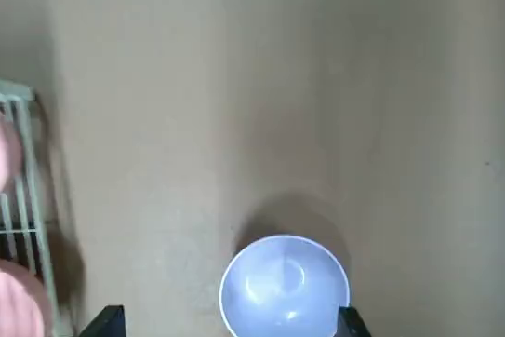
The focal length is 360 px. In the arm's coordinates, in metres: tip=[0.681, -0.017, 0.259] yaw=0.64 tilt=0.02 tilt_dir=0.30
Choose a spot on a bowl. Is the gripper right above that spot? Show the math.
Bowl: at (285, 288)
Where the gripper would land: (245, 209)
Offset right in the picture ≈ 0.045 m
Offset up in the picture ≈ -0.089 m
Picture right, in the arm's axes = (cos(yaw), sin(yaw)) = (cos(0.64), sin(0.64)) = (0.802, 0.597)
Picture up, in the arm's axes = (-sin(yaw), cos(yaw)) = (-0.597, 0.802)
Move = offset right * picture right + offset up * picture up = 0.045 * (0.802, 0.597) + (-0.089) * (-0.597, 0.802) = (0.089, -0.045) m
Goal = tip + move = (0.681, -0.017) + (0.089, -0.045) = (0.770, -0.062) m
Length of the move = sqrt(0.089^2 + (-0.045)^2) = 0.100 m
Lined up (within 0.02 m)? 0.100 >= 0.02, so no
